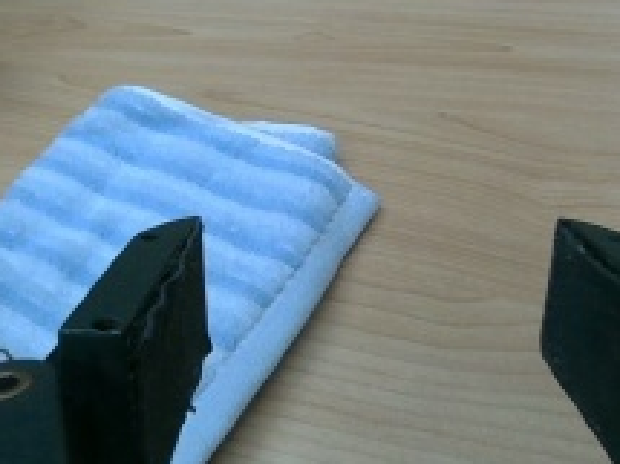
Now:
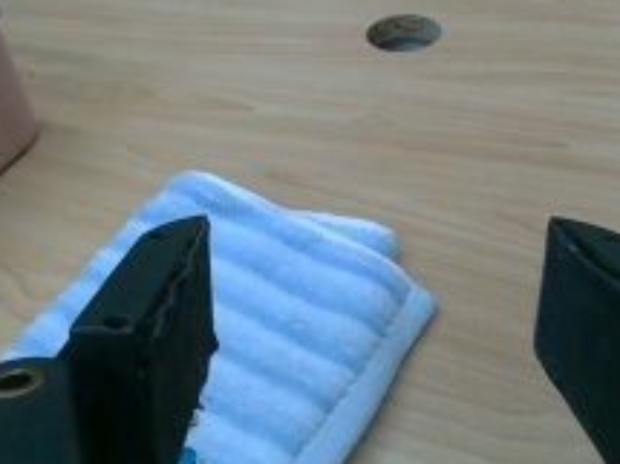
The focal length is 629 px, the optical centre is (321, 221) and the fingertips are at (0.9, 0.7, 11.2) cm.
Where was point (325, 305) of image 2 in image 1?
[262, 206]
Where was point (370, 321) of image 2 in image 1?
[308, 217]
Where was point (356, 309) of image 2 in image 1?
[293, 207]
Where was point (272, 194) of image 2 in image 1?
[206, 105]
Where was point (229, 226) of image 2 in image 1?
[160, 137]
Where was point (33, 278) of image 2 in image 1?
out of view
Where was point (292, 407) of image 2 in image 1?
[227, 304]
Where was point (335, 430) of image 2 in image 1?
[273, 325]
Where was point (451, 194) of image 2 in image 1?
[394, 100]
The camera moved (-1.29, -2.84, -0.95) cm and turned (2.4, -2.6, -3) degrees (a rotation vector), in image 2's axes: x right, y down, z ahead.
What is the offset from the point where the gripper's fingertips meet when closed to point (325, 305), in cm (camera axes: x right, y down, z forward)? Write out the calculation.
Match in image 1: (262, 206)
Lens distortion: small
Corrected for the turn = (262, 206) rotated by (-2.4, 2.6, 3) degrees = (291, 230)
Parallax in y = 230 − 305 = -75 px
Pixels from centre = 230 − 221 = 9 px
Depth = (focal length × move down − pixels from centre × move ahead) / parallax = (629 × (-2.84) − 9 × (-0.95)) / (-75) = (-1786.36 − (-8.55)) / (-75) = -1777.81 / (-75) = 23.7 cm
Right of the camera = (x − centre x) × depth / focal length = (325 − 321) × 23.7 / 629 = 0.2 cm
Down from the camera = (y − centre y) × depth / focal length = (305 − 221) × 23.7 / 629 = 3.2 cm
Offset = (right, down, depth) − fingertips = (0.2, 3.2, 23.7) − (0.9, 0.7, 11.2) = (-0.7, 2.5, 12.5) cm
If I closed now, would that point be between the fingertips? no
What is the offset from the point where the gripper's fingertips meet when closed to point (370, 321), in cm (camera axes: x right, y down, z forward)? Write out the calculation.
Match in image 1: (308, 217)
Lens distortion: small
Corrected for the turn = (308, 217) rotated by (-2.4, 2.6, 3) degrees = (336, 243)
Parallax in y = 243 − 321 = -78 px
Pixels from centre = 243 − 221 = 22 px
Depth = (focal length × move down − pixels from centre × move ahead) / parallax = (629 × (-2.84) − 22 × (-0.95)) / (-78) = (-1786.36 − (-20.9)) / (-78) = -1765.46 / (-78) = 22.6 cm
Right of the camera = (x − centre x) × depth / focal length = (370 − 321) × 22.6 / 629 = 1.8 cm
Down from the camera = (y − centre y) × depth / focal length = (321 − 221) × 22.6 / 629 = 3.6 cm
Offset = (right, down, depth) − fingertips = (1.8, 3.6, 22.6) − (0.9, 0.7, 11.2) = (0.9, 2.9, 11.4) cm
If I closed now, would that point be between the fingertips? no
